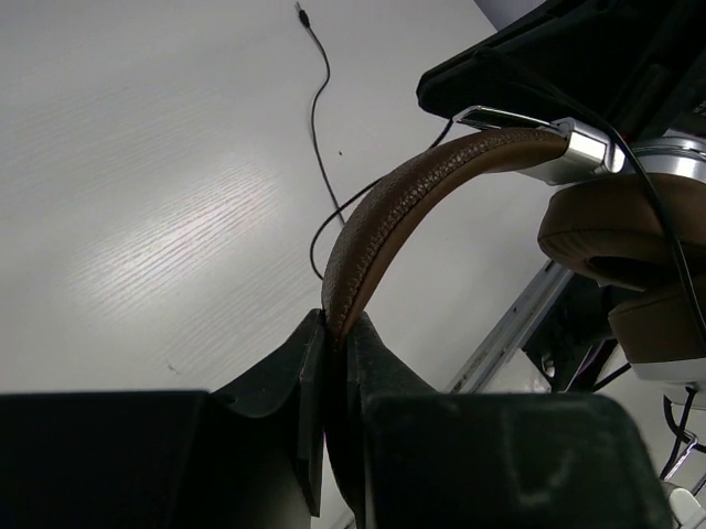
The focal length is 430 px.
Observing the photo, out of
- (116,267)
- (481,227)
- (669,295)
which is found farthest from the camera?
(481,227)

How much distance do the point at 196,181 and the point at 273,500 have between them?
0.381m

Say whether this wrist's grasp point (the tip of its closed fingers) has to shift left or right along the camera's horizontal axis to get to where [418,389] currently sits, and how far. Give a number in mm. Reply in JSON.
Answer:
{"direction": "right", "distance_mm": 18}

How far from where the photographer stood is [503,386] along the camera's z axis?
47.3 cm

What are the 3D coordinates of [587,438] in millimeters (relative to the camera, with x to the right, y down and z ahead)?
(17, 13, 32)

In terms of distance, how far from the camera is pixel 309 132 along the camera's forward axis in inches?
18.37

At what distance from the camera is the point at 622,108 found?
0.182 m

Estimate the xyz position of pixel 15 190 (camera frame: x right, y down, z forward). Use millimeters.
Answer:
(-266, -63, 334)

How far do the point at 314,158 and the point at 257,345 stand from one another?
20.7 cm

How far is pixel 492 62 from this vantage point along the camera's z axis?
7.45 inches

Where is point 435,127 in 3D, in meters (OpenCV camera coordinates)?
(0.101, -0.184, 0.552)

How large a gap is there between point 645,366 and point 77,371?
358 millimetres

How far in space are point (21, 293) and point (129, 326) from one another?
0.077 metres

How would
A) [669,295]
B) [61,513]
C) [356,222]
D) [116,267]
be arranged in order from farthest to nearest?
[116,267], [669,295], [356,222], [61,513]

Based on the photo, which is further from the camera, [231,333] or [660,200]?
[231,333]

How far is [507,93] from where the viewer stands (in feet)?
0.633

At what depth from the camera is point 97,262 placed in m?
0.344

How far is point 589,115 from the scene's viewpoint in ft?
0.557

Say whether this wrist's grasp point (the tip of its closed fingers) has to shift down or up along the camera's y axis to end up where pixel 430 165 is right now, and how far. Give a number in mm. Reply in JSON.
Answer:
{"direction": "up", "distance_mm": 47}

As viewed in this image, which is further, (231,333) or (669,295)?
(231,333)

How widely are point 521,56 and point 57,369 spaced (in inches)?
14.11

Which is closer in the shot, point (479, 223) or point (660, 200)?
point (660, 200)

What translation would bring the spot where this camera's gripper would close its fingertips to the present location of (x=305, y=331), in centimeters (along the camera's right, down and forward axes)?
(-0.8, 0.0, -3.1)

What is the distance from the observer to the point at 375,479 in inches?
1.21

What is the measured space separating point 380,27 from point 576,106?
463mm

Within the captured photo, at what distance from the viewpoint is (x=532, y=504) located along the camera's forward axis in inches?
1.16

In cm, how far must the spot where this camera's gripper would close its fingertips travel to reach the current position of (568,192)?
10.1
